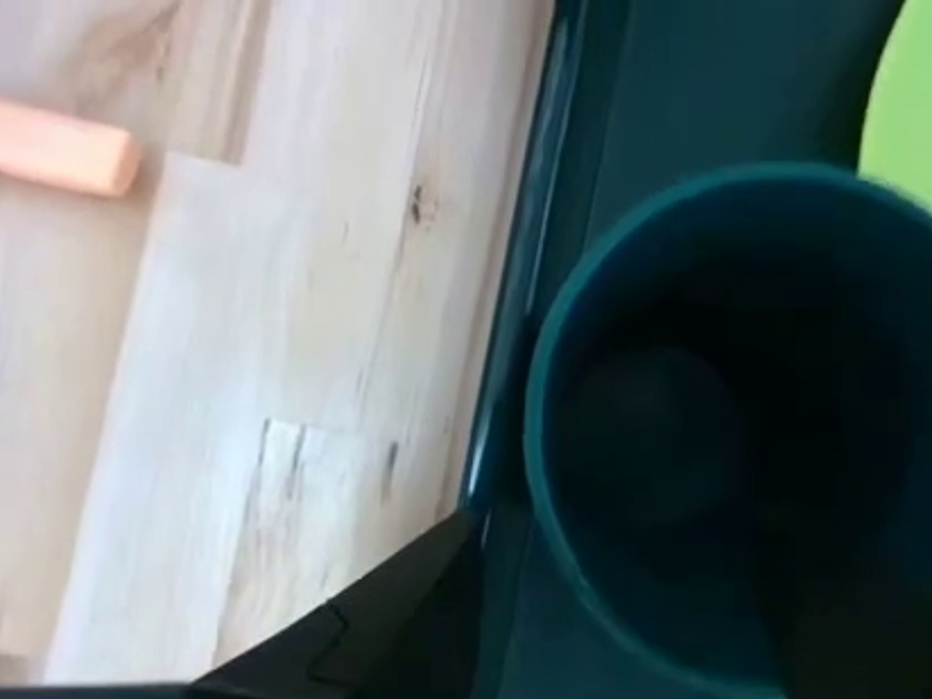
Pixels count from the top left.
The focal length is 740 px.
How far is the cup @ (792,408) from my fingertips in inches? Round it. Answer in JSON.
Answer:
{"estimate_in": 4}
